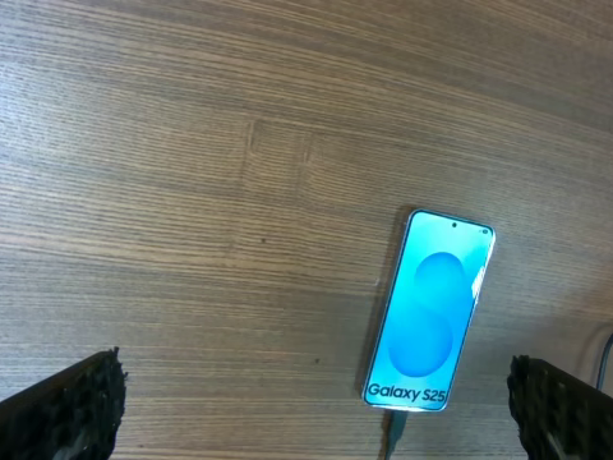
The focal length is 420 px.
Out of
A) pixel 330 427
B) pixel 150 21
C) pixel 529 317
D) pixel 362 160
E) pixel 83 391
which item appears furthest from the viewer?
pixel 529 317

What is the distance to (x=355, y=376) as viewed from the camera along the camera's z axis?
0.299 m

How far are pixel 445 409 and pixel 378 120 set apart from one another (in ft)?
0.750

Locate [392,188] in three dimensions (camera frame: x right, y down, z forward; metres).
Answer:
(0.060, -0.029, 0.284)

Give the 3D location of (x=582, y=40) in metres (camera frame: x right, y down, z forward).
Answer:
(0.209, -0.143, 0.301)

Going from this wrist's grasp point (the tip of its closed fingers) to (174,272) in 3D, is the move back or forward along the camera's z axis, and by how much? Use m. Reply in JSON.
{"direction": "forward", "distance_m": 0.165}

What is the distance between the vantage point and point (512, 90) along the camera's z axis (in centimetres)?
29.4

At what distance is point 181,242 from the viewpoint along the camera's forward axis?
0.259 m

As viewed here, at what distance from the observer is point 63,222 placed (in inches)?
9.57

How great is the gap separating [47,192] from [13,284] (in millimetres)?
57

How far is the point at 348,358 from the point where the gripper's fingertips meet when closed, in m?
0.211

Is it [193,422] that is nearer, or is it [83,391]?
[83,391]

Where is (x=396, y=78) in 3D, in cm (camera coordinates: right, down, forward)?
(6.0, -10.1, 27.4)

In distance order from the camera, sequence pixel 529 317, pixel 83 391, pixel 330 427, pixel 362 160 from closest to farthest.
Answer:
pixel 83 391 < pixel 362 160 < pixel 330 427 < pixel 529 317

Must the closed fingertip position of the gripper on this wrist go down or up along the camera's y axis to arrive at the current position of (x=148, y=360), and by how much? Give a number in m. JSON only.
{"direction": "down", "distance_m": 0.049}

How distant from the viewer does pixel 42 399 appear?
0.232 feet

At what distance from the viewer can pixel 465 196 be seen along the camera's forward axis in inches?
11.73

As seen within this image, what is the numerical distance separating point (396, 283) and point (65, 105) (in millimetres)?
230

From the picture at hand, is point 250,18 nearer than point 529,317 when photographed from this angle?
Yes

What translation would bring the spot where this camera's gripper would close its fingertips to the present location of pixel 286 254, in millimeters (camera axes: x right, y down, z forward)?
(-16, -18, 180)

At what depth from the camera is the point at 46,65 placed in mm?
230

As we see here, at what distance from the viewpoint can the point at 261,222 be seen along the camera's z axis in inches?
10.55

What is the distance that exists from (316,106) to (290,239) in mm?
87

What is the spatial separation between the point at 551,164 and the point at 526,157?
0.024 m

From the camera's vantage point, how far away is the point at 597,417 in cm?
6.8

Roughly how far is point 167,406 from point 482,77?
0.310 m

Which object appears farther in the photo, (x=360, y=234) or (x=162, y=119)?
(x=360, y=234)
